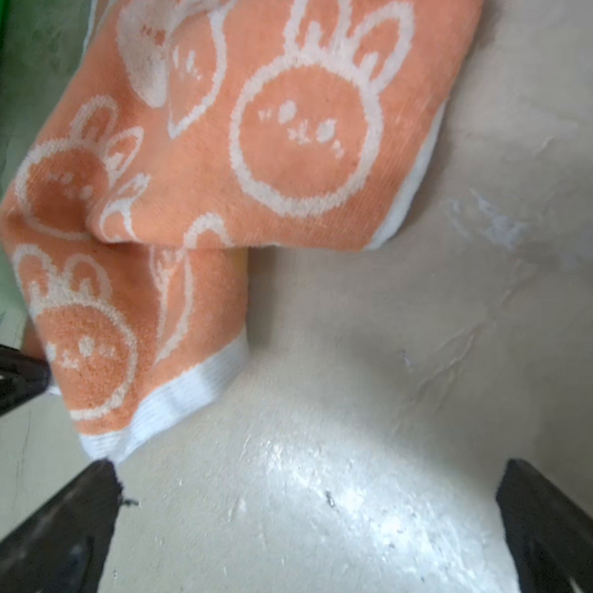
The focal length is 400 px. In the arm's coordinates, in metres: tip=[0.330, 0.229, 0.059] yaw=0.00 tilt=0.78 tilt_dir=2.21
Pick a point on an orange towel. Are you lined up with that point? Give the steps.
Orange towel: pixel (243, 124)
Spot straight below the gripper: (370, 440)
Error right in the image ≈ -0.029 m
Error up in the image ≈ 0.097 m
Image right, in the arm's axes = (cos(yaw), sin(yaw)) = (cos(0.00), sin(0.00)) = (1.000, 0.000)
Image up, in the arm's axes = (-sin(yaw), cos(yaw)) = (0.000, 1.000)
Move = error right × image right + error up × image up = -0.029 × (1.000, 0.000) + 0.097 × (0.000, 1.000) = (-0.029, 0.097) m
Target = tip + move = (0.330, 0.229) + (-0.029, 0.097) = (0.301, 0.326) m
Length of the move = √((-0.029)² + 0.097²) = 0.101 m
Lined up (within 0.02 m)? 0.101 ≥ 0.02, so no
